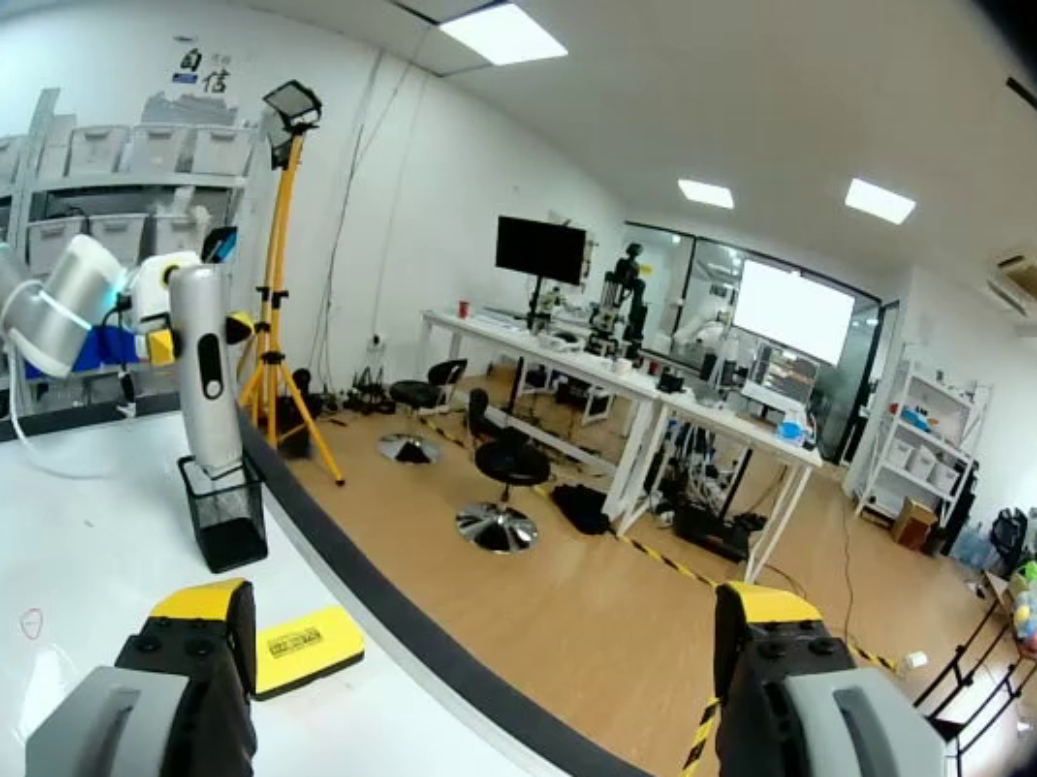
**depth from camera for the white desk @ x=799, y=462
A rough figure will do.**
approx. 49 inches

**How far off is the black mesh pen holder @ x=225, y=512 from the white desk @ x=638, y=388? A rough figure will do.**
approx. 66 inches

